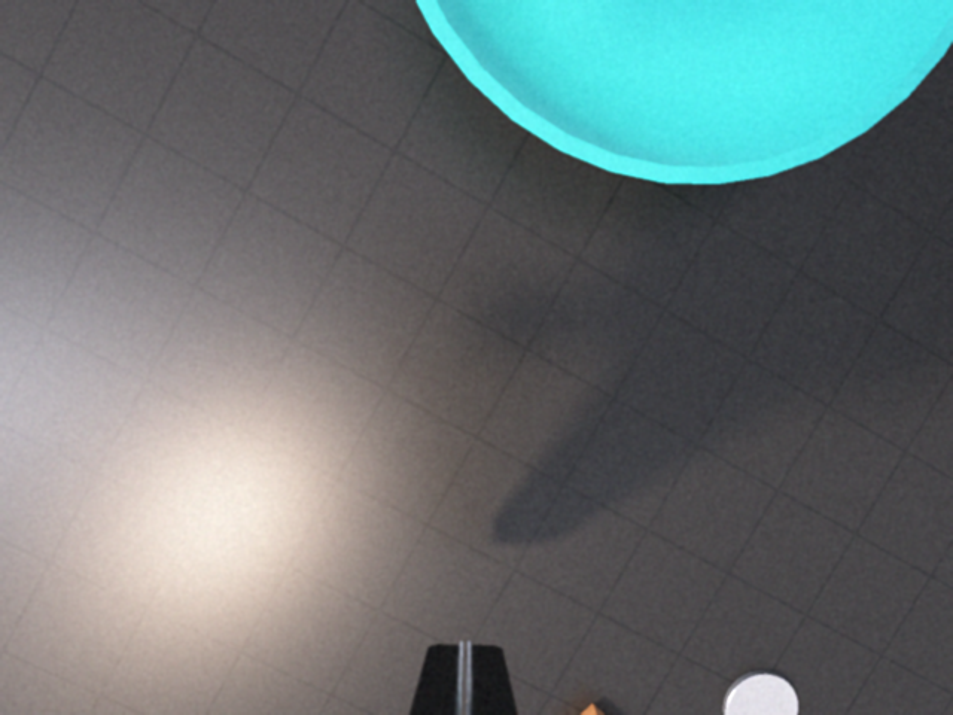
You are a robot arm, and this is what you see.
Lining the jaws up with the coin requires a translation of 7.9 cm right and 3.4 cm down.
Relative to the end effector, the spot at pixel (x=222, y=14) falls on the left.
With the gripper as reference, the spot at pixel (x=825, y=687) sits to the right.
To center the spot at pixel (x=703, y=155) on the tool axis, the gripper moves 4.9 cm right and 10.1 cm up.
